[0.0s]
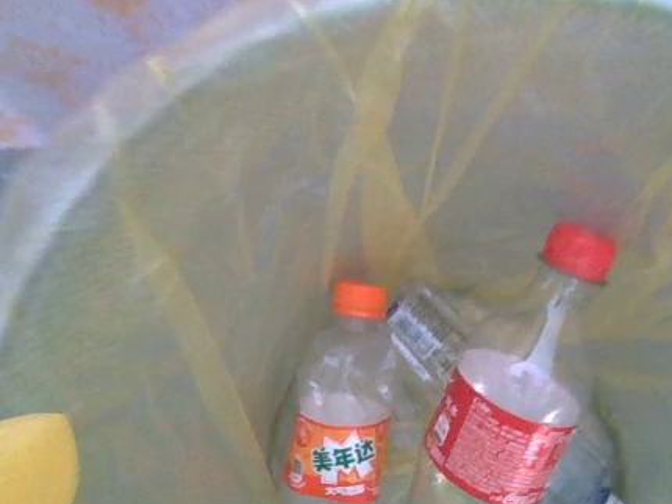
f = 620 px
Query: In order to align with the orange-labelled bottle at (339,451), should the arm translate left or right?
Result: I'd say left.
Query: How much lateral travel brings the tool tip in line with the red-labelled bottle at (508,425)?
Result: Maybe 0.06 meters right.
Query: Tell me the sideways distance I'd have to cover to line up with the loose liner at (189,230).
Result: 0.06 meters left, approximately.
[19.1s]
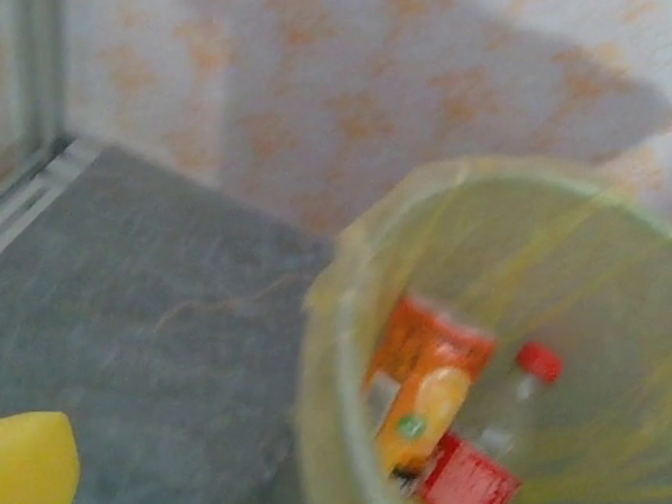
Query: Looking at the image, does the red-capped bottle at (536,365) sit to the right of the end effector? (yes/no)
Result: yes
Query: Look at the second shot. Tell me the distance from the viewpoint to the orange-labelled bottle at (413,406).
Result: It's 0.34 meters away.
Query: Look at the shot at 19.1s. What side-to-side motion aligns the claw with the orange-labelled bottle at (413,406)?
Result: It comes to 0.02 meters right.
